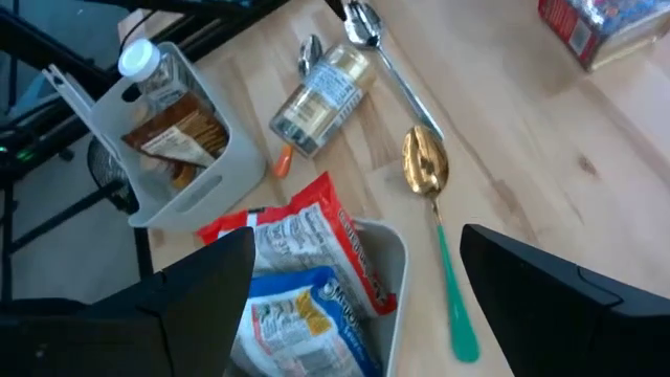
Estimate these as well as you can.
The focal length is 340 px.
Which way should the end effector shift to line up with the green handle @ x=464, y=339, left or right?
right

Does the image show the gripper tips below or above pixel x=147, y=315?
above

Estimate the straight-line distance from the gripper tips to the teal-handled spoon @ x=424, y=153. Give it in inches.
~8.4 in

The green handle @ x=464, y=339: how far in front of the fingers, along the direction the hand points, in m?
~0.117 m

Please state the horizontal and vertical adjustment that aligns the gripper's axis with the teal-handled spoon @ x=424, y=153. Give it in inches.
right: 2.7 in and down: 0.9 in

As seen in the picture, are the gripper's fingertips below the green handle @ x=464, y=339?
no

